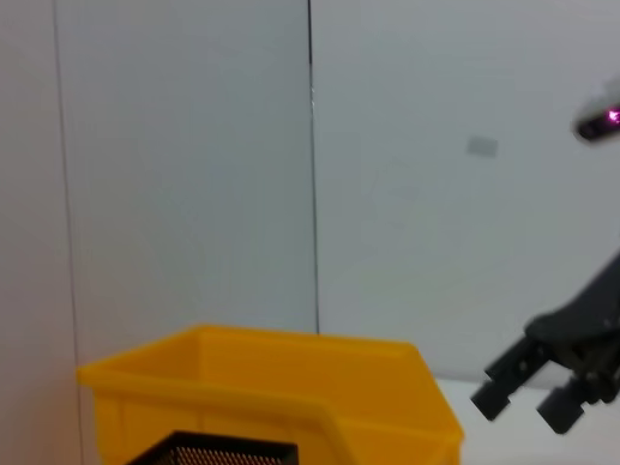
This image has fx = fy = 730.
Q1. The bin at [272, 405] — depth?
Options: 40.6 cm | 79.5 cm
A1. 40.6 cm

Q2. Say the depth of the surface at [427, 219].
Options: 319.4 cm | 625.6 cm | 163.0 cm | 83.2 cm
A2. 83.2 cm

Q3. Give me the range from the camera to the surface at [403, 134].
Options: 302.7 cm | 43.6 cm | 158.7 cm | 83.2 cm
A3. 83.2 cm

